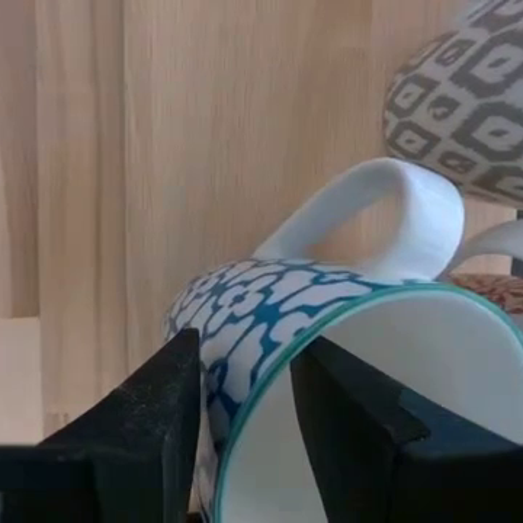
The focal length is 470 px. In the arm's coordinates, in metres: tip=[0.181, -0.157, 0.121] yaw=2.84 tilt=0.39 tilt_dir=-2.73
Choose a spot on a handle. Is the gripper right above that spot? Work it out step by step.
Handle: at (414, 259)
Spot straight below the gripper: (169, 287)
Gap right in the picture ≈ 0.034 m
Gap up in the picture ≈ 0.021 m
Picture right, in the arm's axes = (cos(yaw), sin(yaw)) = (cos(2.84), sin(2.84)) = (-0.955, 0.297)
Picture up, in the arm's axes = (-sin(yaw), cos(yaw)) = (-0.297, -0.955)
Move = gap right · picture right + gap up · picture up = 0.034 · (-0.955, 0.297) + 0.021 · (-0.297, -0.955) = (-0.039, -0.010) m
Goal = tip + move = (0.181, -0.157) + (-0.039, -0.010) = (0.142, -0.167) m
Length of the move = √((-0.039)² + (-0.010)²) = 0.040 m
Lined up (within 0.02 m)? 0.040 ≥ 0.02, so no
